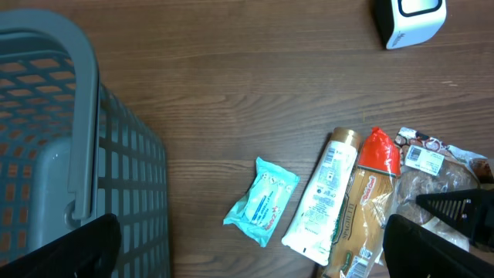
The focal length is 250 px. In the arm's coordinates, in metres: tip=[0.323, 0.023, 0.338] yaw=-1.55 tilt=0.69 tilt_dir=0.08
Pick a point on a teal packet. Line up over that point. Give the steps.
Teal packet: pixel (255, 213)
Going straight down, the gripper lands at: (255, 205)
Error right in the picture ≈ -0.001 m
Error up in the picture ≈ -0.013 m
Picture right, in the arm's axes = (cos(yaw), sin(yaw)) = (cos(-1.55), sin(-1.55)) = (0.021, -1.000)
Picture up, in the arm's axes = (-sin(yaw), cos(yaw)) = (1.000, 0.021)
Move = error right × picture right + error up × picture up = -0.001 × (0.021, -1.000) + (-0.013) × (1.000, 0.021) = (-0.013, 0.001) m
Target = tip + move = (0.323, 0.023) + (-0.013, 0.001) = (0.310, 0.024) m
Distance to move = √((-0.013)² + 0.001²) = 0.013 m
Already lined up (within 0.02 m)? 0.013 < 0.02, so yes
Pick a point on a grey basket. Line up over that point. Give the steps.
Grey basket: pixel (82, 157)
Going straight down, the gripper lands at: (255, 205)
Error right in the picture ≈ -0.117 m
Error up in the picture ≈ 0.036 m
Picture right, in the arm's axes = (cos(yaw), sin(yaw)) = (cos(-1.55), sin(-1.55)) = (0.021, -1.000)
Picture up, in the arm's axes = (-sin(yaw), cos(yaw)) = (1.000, 0.021)
Move = error right × picture right + error up × picture up = -0.117 × (0.021, -1.000) + 0.036 × (1.000, 0.021) = (0.034, 0.118) m
Target = tip + move = (0.323, 0.023) + (0.034, 0.118) = (0.357, 0.141) m
Distance to move = √(0.034² + 0.118²) = 0.123 m
Already lined up (within 0.02 m)? 0.123 ≥ 0.02, so no
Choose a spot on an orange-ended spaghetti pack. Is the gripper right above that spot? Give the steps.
Orange-ended spaghetti pack: pixel (357, 239)
Going straight down, the gripper lands at: (255, 205)
Error right in the picture ≈ 0.149 m
Error up in the picture ≈ -0.047 m
Picture right, in the arm's axes = (cos(yaw), sin(yaw)) = (cos(-1.55), sin(-1.55)) = (0.021, -1.000)
Picture up, in the arm's axes = (-sin(yaw), cos(yaw)) = (1.000, 0.021)
Move = error right × picture right + error up × picture up = 0.149 × (0.021, -1.000) + (-0.047) × (1.000, 0.021) = (-0.044, -0.150) m
Target = tip + move = (0.323, 0.023) + (-0.044, -0.150) = (0.279, -0.127) m
Distance to move = √((-0.044)² + (-0.150)²) = 0.156 m
Lined up (within 0.02 m)? 0.156 ≥ 0.02, so no
